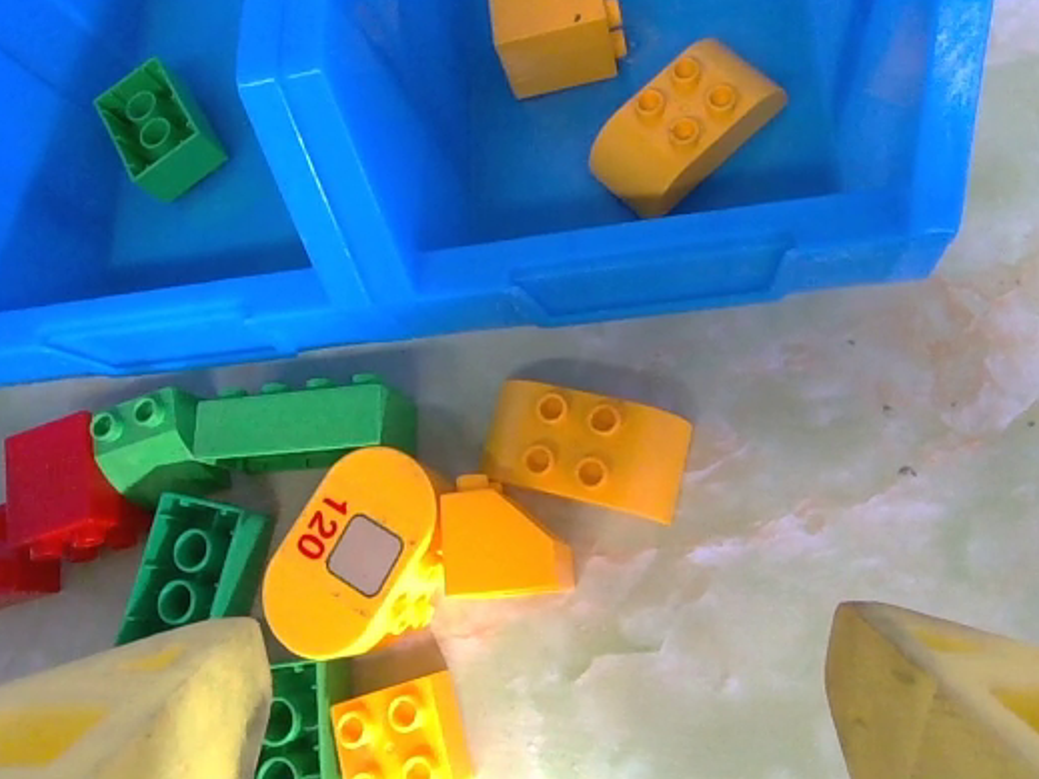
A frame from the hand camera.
Work out how far the square yellow-orange brick near column 555, row 11 is from the camera's viewpoint.
(A) 10.3 inches (B) 4.5 inches (C) 6.8 inches

A

Work out how far the green brick near column 169, row 147 is from the camera's viewpoint.
(A) 17.2 inches (B) 36.9 inches (C) 11.7 inches (D) 25.2 inches

C

Work out how far the curved yellow-orange plastic brick near column 319, row 617 is from the camera's viewpoint.
(A) 4.1 inches (B) 1.9 inches (C) 8.7 inches (D) 18.3 inches

C

Measure the width of the curved yellow-orange plastic brick near column 319, row 617 from the image.
(A) 1.9 inches (B) 1.0 inches

A

